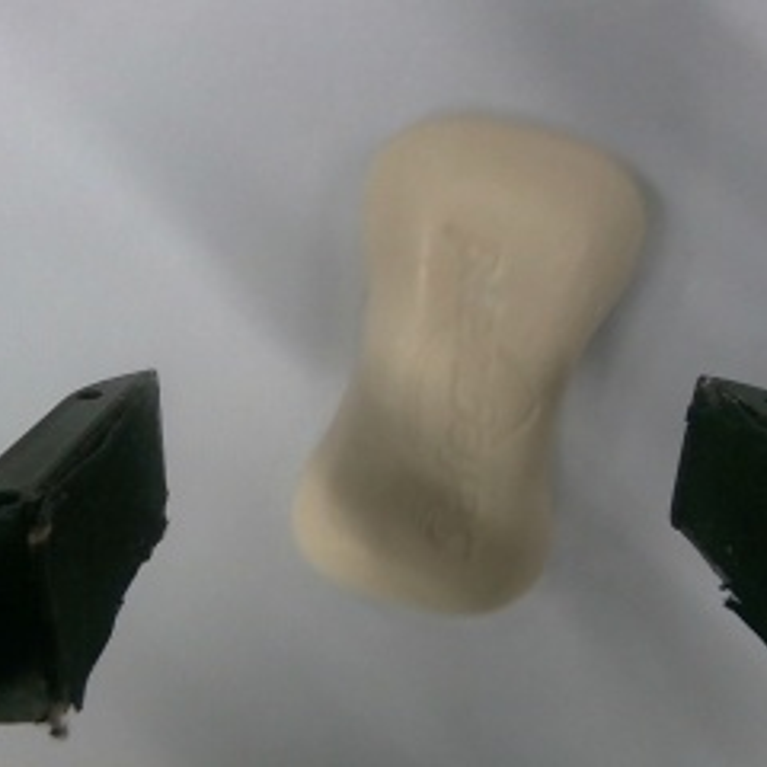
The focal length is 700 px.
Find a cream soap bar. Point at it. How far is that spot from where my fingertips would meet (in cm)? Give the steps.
Where the fingertips would meet: pixel (405, 423), depth ≈ 11.2 cm
Cream soap bar: pixel (474, 362), depth ≈ 11.7 cm
Forward = object depth − fingertip depth = 11.7 − 11.2 = 0.5 cm
Right of the fingertips ≈ 1.2 cm
Down from the fingertips ≈ -1.0 cm
Total distance = √(forward² + right² + down²) = √(0.5² + 1.2² + (-1.0)²) = 1.6 cm
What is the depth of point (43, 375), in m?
0.16
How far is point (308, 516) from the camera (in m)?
0.14
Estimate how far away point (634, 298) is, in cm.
14.5
